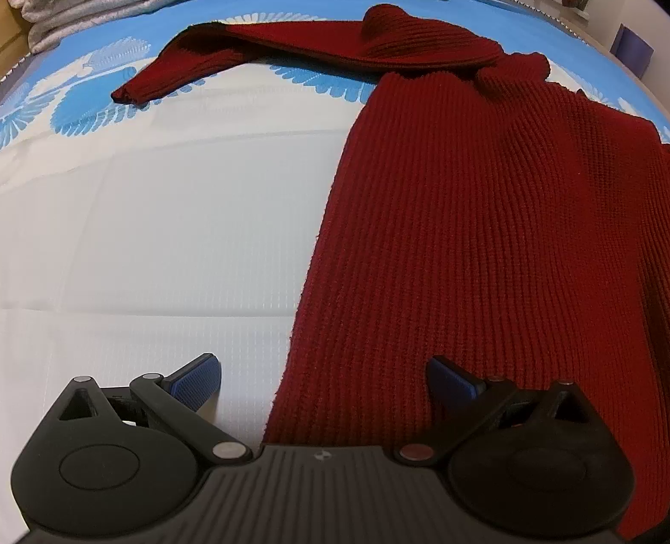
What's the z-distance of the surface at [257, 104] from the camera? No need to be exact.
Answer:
Depth: 24 cm.
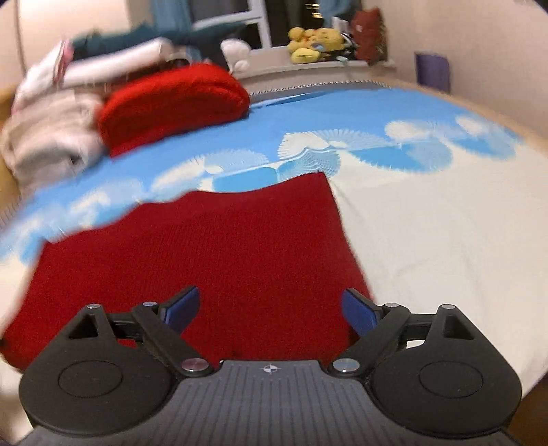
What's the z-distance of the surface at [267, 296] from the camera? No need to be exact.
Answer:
Depth: 23 cm.
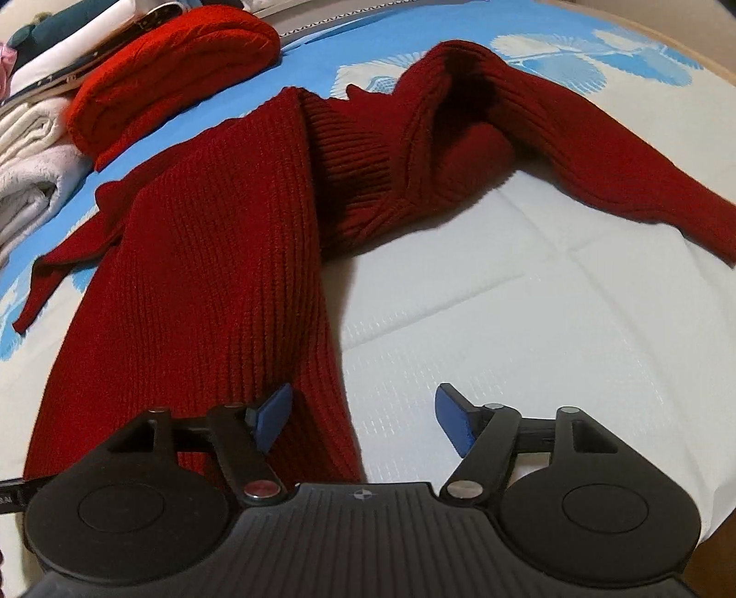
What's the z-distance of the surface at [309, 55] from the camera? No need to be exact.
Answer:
Depth: 65 cm.
